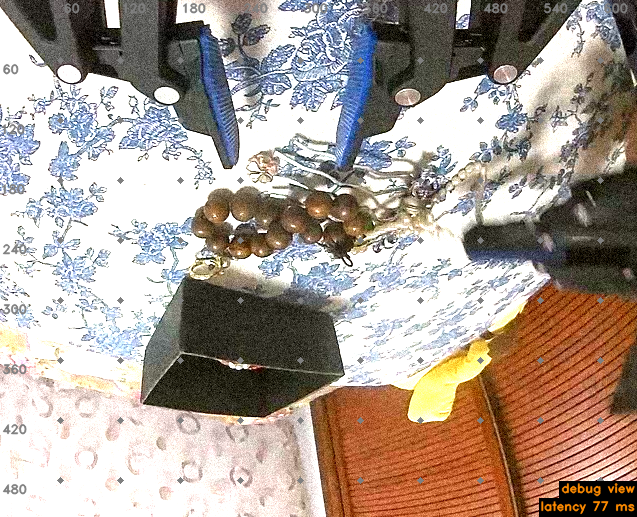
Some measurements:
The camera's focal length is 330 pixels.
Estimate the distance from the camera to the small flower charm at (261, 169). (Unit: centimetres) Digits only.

15.8

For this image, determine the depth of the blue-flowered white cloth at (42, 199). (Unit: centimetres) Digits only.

13.8

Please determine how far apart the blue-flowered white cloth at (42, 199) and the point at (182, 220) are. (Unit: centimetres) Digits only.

8.8

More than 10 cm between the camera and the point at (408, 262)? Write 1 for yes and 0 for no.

1

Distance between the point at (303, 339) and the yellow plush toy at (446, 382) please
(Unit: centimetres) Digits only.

53.8

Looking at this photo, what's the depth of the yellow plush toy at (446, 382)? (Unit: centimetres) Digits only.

64.3

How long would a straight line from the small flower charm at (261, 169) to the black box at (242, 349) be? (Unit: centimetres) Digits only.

11.2

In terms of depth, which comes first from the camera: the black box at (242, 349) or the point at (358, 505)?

black box at (242, 349)

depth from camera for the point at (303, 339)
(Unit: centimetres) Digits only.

24.0

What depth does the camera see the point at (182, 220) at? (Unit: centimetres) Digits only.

17.4

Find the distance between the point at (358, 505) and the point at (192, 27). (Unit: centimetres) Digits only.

144.0

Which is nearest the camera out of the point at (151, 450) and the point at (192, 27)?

point at (192, 27)

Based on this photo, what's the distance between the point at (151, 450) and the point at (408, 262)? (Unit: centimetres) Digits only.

203.3

